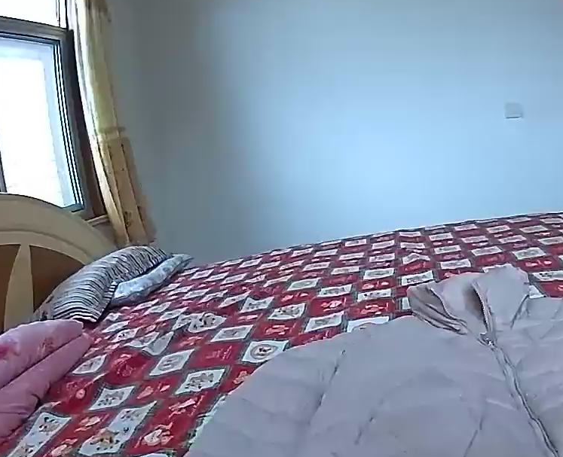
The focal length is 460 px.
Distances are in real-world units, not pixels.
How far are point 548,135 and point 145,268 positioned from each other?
219.6cm

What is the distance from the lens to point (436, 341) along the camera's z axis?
2.057 feet

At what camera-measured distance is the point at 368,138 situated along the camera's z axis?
255.5 cm

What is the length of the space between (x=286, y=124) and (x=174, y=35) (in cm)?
95.2

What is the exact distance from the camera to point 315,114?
8.523ft

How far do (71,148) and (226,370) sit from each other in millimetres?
1822

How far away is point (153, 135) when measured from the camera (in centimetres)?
281.4

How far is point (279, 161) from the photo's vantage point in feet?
8.80

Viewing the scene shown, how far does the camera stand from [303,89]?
2589 mm

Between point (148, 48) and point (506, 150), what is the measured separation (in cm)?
224.4

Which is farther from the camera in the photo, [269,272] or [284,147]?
[284,147]

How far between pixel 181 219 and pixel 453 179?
1.63m

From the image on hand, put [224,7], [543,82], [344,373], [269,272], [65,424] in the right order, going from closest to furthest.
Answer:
1. [344,373]
2. [65,424]
3. [269,272]
4. [543,82]
5. [224,7]

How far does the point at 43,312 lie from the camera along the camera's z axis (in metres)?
1.48

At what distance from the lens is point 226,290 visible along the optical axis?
53.82 inches

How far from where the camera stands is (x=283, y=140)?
2.66 m

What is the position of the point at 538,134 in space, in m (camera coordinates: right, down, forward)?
(1.398, -0.613, 2.326)

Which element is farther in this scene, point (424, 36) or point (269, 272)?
point (424, 36)

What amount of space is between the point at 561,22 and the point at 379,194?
1.52 metres

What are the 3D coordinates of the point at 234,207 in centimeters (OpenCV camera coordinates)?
(-28.1, -13.2, 277.4)

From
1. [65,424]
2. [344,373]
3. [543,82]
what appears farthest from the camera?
[543,82]

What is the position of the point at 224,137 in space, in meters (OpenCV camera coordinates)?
(-0.353, -0.549, 2.726)

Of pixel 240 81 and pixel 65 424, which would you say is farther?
pixel 240 81
